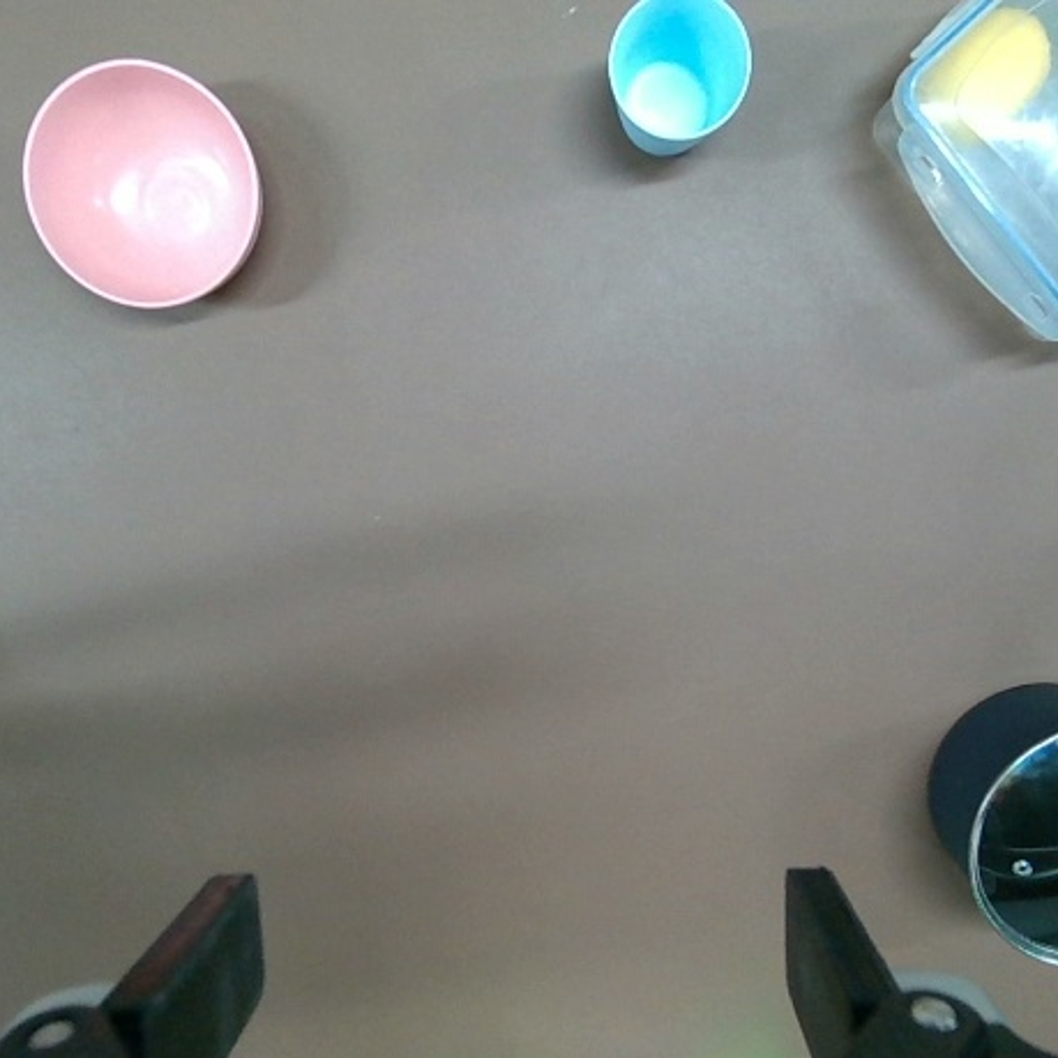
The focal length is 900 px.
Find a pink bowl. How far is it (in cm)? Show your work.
Location: (144, 190)
Edge pixels: (39, 234), (241, 133)
Apparent size = sqrt((241 - 39)^2 + (234 - 133)^2) = 226 px
Actual size: about 13.1 cm
Distance = focal length * actual size / apparent size = 900 * 13.1 / 226 = 52.2 cm
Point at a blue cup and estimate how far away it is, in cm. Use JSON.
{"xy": [681, 51], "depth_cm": 53.9}
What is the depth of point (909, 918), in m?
0.666
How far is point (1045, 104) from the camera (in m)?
0.530
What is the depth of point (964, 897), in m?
0.663
